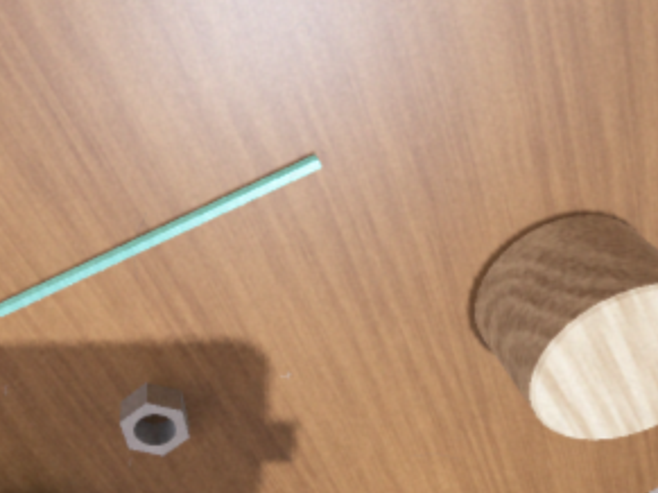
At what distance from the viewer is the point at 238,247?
155mm

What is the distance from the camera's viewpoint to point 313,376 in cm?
17.7

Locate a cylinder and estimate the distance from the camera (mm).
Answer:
(602, 329), 145 mm

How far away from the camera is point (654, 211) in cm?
17.4

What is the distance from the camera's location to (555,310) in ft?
0.487

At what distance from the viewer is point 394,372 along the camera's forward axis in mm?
181

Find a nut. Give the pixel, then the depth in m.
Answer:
(154, 433), 0.170 m

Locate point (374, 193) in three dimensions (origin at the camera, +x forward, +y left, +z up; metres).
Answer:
(0.156, -0.009, 0.011)

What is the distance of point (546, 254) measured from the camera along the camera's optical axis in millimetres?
161

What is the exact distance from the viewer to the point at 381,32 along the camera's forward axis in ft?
0.462

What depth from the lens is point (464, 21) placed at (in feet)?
0.472
